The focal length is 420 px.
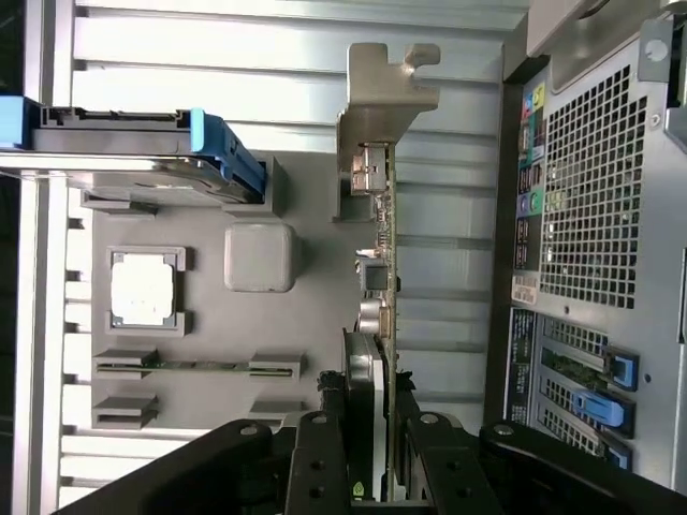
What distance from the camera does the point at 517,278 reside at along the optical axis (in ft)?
0.967

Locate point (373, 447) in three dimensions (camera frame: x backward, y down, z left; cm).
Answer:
(-12.6, 5.5, -0.9)

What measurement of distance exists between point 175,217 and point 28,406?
0.617 ft

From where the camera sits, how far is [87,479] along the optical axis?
12.87 inches

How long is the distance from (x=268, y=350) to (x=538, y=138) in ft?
0.782

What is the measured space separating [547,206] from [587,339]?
0.085 meters

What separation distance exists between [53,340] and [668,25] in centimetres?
41.5

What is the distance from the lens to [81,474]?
0.326 metres

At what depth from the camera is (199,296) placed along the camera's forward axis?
0.314 m

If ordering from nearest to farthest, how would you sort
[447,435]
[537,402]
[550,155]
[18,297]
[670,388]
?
[447,435] → [670,388] → [550,155] → [537,402] → [18,297]

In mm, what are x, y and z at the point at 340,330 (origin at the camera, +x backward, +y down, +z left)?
(-317, 51, 1)

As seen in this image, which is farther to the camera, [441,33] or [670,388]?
[441,33]

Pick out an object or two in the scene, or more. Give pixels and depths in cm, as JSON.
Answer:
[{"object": "silver bracket", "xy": [383, 97], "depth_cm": 11.2}]

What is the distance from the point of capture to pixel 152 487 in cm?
7.8

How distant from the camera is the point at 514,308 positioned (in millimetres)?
303

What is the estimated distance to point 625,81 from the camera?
0.626 feet

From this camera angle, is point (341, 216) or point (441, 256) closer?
point (341, 216)

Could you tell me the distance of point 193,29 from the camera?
317 millimetres
